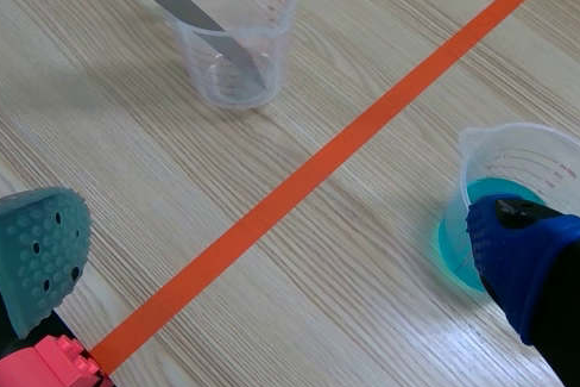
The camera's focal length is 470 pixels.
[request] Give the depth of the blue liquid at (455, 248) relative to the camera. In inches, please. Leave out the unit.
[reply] 12.1
